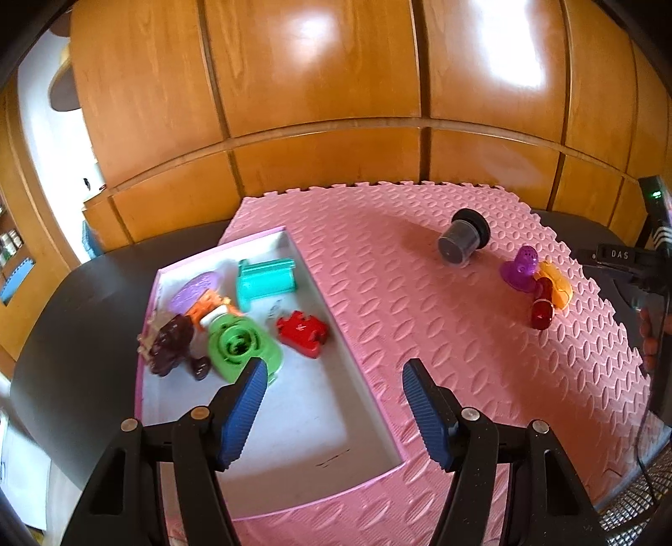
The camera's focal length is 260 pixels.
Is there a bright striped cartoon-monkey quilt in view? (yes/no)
No.
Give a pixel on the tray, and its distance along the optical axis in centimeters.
(357, 378), 18.2 centimetres
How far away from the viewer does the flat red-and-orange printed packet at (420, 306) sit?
Flat red-and-orange printed packet not visible.
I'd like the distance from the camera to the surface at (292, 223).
38.3 centimetres.
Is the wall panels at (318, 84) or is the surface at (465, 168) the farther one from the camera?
The surface at (465, 168).
